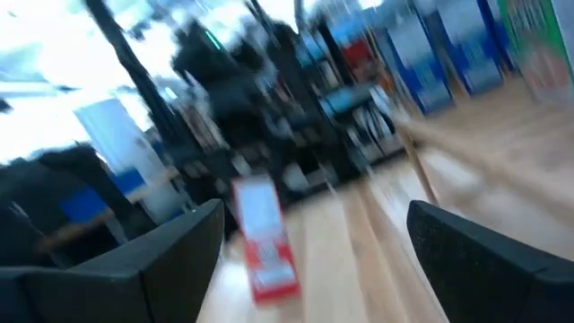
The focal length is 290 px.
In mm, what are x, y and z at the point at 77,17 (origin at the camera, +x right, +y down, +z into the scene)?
(-2066, -1431, 2838)

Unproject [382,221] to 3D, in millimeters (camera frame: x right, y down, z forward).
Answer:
(173, 105, 540)

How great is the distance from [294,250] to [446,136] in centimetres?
40.3

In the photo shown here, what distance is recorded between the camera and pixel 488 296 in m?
0.069

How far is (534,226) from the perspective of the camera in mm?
357

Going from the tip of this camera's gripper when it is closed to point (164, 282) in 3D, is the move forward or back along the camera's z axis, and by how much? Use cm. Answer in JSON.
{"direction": "back", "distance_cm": 4.1}

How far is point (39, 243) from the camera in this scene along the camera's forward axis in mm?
2554

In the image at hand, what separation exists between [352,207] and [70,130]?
3206 mm

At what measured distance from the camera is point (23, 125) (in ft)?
8.859

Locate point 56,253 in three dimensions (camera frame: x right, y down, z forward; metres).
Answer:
(-2.072, 0.800, 2.593)

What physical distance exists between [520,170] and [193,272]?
0.660 ft

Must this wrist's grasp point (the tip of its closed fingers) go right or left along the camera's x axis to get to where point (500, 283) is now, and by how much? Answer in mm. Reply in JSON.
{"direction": "right", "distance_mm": 37}

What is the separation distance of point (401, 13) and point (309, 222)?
0.468m

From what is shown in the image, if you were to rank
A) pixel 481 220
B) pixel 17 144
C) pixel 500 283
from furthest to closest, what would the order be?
pixel 17 144, pixel 481 220, pixel 500 283

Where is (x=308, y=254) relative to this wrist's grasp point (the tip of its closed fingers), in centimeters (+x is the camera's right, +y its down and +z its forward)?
(2.7, 15.6, 45.5)

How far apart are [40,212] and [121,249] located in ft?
11.073

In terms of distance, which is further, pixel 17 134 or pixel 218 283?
pixel 17 134

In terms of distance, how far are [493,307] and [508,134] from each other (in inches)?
8.37

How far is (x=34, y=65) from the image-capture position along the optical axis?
109.65 inches

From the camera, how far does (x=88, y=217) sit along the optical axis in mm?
2689

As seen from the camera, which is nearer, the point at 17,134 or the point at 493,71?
the point at 493,71

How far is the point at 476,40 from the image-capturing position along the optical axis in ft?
1.121

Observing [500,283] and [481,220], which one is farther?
[481,220]

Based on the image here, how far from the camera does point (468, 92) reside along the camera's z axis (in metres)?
0.360

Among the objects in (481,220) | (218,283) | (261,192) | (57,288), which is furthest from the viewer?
(218,283)

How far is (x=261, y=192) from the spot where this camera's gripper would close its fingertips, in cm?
20.7

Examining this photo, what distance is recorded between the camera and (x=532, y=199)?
172 mm
